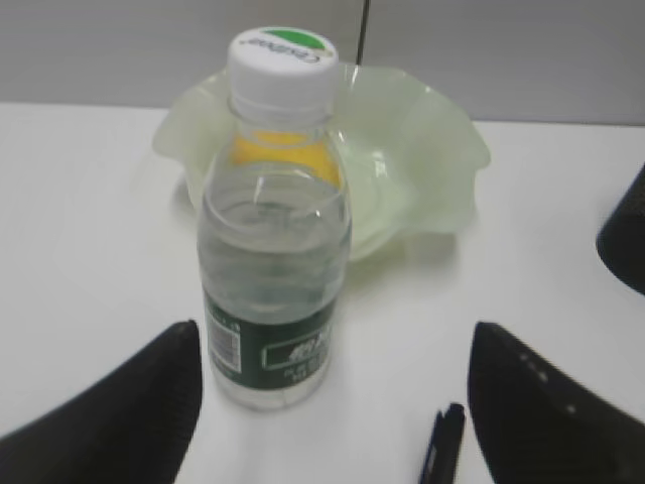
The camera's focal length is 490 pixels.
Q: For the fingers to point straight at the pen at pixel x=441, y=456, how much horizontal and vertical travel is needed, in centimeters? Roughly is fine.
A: right 5 centimetres, down 10 centimetres
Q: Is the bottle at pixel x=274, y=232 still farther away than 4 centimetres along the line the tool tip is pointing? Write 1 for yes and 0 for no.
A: 1
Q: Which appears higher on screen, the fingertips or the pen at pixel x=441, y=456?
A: the fingertips
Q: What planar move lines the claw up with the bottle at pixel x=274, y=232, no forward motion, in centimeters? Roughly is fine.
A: left 2 centimetres, up 1 centimetre
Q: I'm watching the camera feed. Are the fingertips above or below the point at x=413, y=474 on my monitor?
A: above
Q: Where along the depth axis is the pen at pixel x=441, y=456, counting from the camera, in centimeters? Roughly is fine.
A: about 22 centimetres
